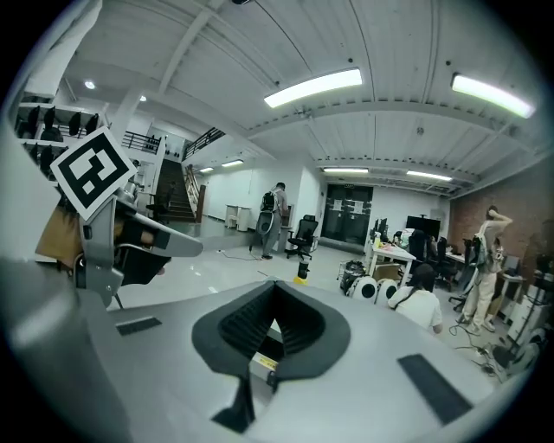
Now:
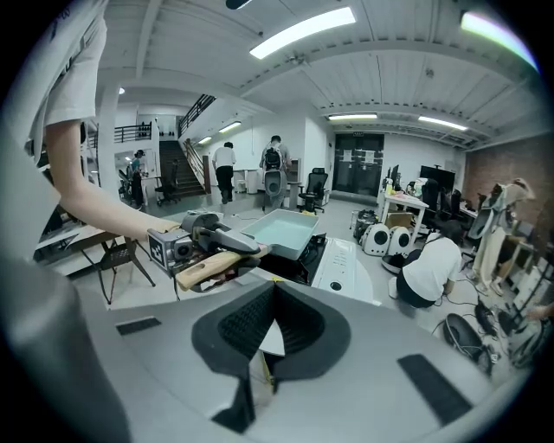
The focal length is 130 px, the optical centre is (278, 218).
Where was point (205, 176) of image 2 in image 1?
[199, 204]
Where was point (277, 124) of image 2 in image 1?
[276, 169]
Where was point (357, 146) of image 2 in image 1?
[348, 196]
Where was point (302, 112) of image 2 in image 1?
[300, 161]
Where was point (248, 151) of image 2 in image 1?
[245, 190]
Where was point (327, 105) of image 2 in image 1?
[324, 158]
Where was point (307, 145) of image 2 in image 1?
[301, 193]
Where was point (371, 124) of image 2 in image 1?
[362, 177]
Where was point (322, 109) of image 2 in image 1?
[319, 161]
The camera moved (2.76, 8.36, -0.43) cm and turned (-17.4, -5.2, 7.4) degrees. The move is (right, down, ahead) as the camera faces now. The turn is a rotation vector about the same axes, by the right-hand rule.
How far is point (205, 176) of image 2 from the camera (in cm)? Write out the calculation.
In image 1: (199, 204)
Lens distortion: too large to triangulate
Estimated depth ≈ 397.5 cm
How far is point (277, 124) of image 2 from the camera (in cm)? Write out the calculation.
In image 1: (276, 169)
Lens distortion: too large to triangulate
Estimated depth ≈ 312.3 cm
